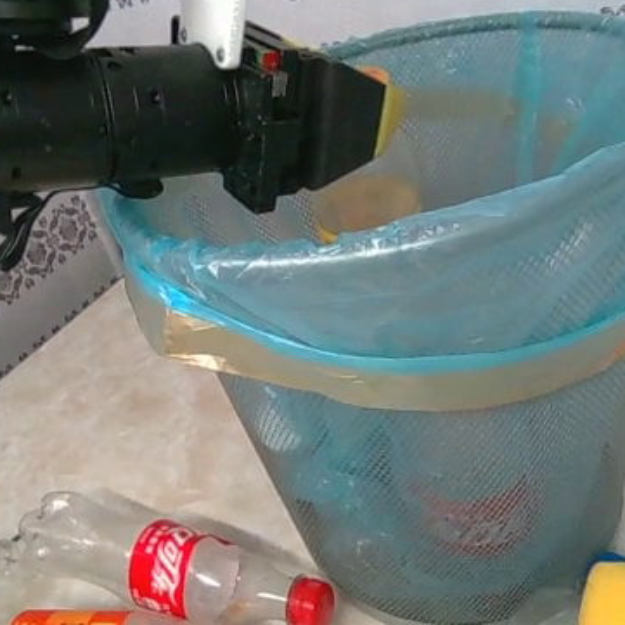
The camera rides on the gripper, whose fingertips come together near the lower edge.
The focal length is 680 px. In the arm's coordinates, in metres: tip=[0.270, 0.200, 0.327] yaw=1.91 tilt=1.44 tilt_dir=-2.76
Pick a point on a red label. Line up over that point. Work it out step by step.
Red label: at (163, 549)
Where the gripper would land: below the picture
Offset right in the picture ≈ -0.134 m
Offset up in the picture ≈ 0.228 m
Picture right, in the arm's axes = (cos(yaw), sin(yaw)) = (cos(1.91), sin(1.91)) = (-0.333, 0.943)
Picture up, in the arm's axes = (-sin(yaw), cos(yaw)) = (-0.943, -0.333)
Move = offset right × picture right + offset up × picture up = -0.134 × (-0.333, 0.943) + 0.228 × (-0.943, -0.333) = (-0.170, -0.202) m
Goal = tip + move = (0.270, 0.200) + (-0.170, -0.202) = (0.100, -0.002) m
Distance to move = √((-0.170)² + (-0.202)²) = 0.264 m
Lined up to begin with (within 0.02 m)? 0.264 ≥ 0.02, so no
